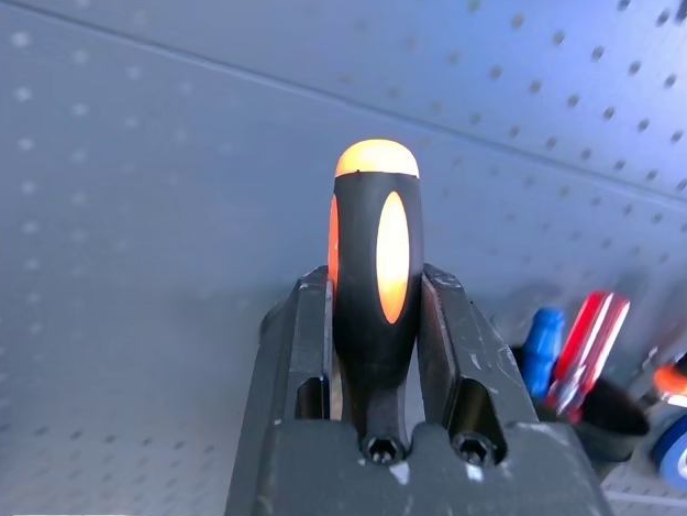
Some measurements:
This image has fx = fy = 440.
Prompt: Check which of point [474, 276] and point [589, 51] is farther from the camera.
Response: point [474, 276]

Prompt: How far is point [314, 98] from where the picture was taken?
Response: 227 millimetres

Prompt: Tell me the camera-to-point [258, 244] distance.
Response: 261 millimetres

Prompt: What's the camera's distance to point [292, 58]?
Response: 217 millimetres

